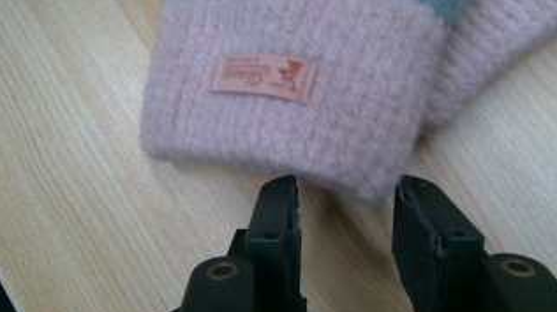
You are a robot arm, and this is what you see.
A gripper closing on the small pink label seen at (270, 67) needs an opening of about 1.0 cm.
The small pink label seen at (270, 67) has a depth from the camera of 10.1 cm.
